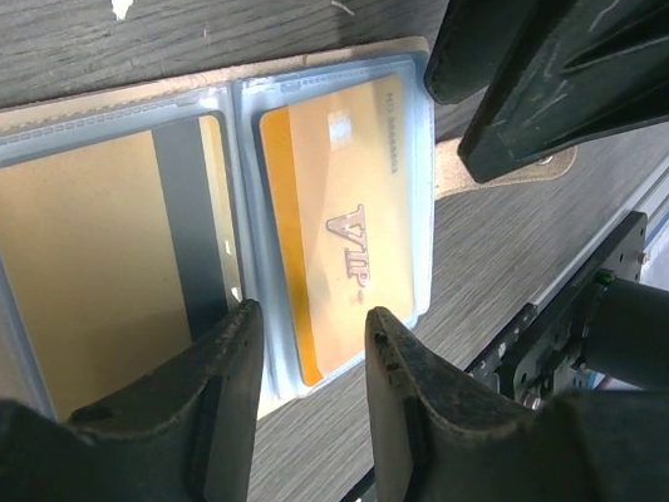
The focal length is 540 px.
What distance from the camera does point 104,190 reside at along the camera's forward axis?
4.32 inches

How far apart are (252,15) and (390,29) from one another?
0.055m

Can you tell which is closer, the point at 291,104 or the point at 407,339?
the point at 407,339

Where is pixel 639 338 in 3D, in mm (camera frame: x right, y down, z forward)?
(177, 51, 318)

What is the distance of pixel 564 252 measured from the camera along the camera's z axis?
328mm

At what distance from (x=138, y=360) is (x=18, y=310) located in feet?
0.100

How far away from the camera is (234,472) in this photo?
0.327 feet

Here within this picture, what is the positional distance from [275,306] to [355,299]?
32 millimetres

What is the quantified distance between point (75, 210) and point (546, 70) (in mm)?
107

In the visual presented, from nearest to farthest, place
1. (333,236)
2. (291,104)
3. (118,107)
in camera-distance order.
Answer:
1. (118,107)
2. (291,104)
3. (333,236)

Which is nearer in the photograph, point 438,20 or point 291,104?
point 291,104

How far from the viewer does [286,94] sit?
0.449 feet

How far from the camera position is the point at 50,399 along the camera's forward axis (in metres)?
0.113

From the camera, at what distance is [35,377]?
11.0 centimetres

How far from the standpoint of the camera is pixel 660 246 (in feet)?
1.595

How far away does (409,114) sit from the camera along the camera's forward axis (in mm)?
170

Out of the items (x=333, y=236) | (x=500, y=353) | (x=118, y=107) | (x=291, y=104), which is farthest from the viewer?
(x=500, y=353)

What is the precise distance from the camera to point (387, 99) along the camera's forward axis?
161 mm

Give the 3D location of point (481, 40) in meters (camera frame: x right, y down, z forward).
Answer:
(0.042, -0.060, 0.155)

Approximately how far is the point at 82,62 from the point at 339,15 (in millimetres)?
76

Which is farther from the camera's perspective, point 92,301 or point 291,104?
point 291,104

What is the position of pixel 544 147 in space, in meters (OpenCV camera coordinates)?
(0.055, -0.027, 0.144)
